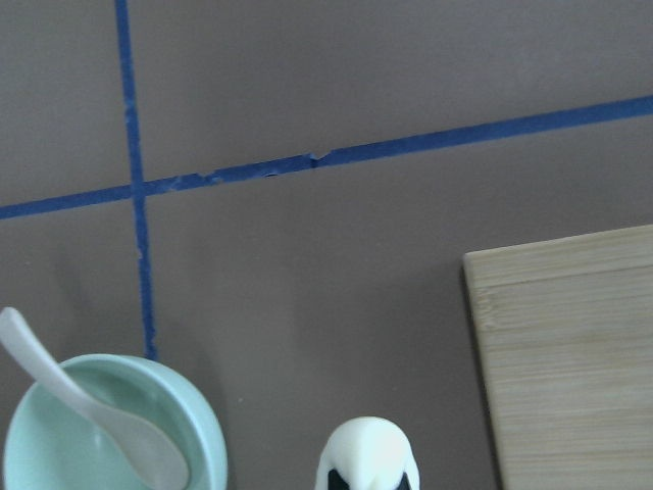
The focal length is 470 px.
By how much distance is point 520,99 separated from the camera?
26.9 centimetres

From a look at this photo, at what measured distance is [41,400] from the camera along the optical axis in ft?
0.932

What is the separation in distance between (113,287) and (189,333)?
6.6 centimetres

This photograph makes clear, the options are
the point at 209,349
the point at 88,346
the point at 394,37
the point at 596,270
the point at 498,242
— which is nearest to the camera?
the point at 596,270

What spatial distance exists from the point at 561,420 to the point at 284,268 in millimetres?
175

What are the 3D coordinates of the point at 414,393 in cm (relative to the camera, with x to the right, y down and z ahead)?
(5.1, 8.8, 27.6)

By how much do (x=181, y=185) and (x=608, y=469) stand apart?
0.975 ft

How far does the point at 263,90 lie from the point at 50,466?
10.81 inches

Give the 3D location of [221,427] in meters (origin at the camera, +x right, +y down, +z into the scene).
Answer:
(-0.069, 0.119, 0.306)

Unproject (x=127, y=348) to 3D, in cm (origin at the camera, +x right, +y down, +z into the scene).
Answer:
(-13.9, 7.3, 32.6)

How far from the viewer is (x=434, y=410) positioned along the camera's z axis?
0.272m

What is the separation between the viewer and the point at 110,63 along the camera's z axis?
33.9 cm

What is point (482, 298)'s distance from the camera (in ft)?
0.828

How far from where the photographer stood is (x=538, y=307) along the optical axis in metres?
0.245

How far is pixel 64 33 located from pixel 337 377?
1.047ft

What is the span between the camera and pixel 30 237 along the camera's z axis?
1.150 feet

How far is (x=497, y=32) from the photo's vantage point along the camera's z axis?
27.4 centimetres

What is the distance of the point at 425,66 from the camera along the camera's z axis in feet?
0.928

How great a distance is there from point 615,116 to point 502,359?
14.6 cm

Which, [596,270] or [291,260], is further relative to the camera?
[291,260]

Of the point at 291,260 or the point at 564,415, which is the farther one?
the point at 291,260

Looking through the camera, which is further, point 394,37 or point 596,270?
point 394,37

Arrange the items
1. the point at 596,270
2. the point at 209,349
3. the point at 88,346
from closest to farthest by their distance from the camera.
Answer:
the point at 596,270 < the point at 209,349 < the point at 88,346
